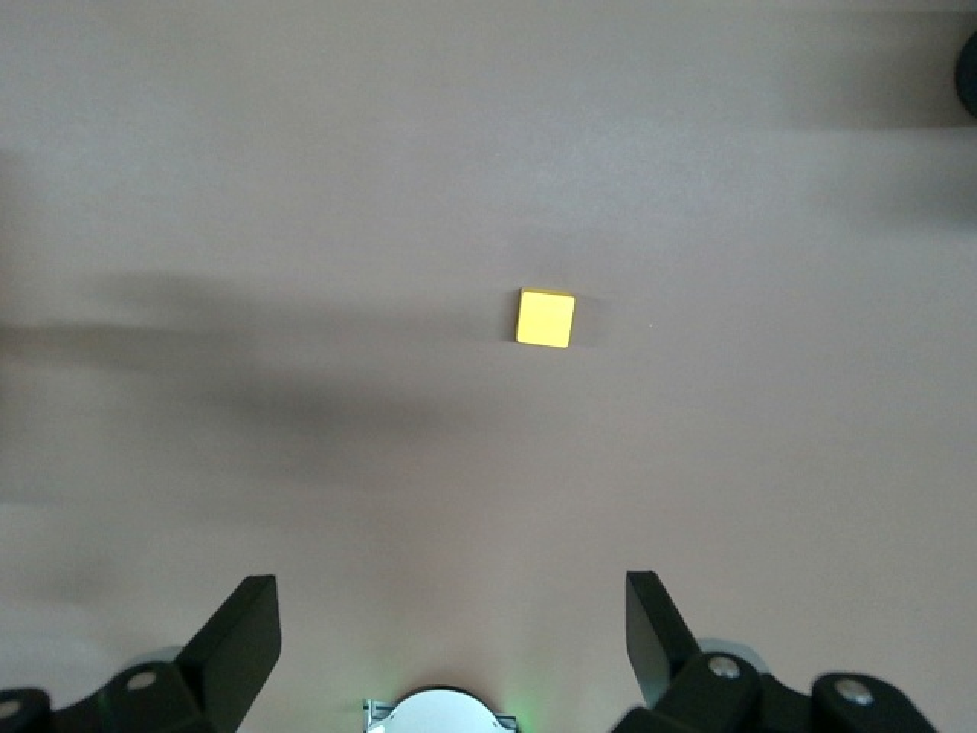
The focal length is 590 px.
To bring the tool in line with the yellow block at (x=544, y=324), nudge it right.
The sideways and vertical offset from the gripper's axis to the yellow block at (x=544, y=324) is 6 centimeters right and 6 centimeters up.
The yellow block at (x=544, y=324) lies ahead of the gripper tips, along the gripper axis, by 40 centimeters.
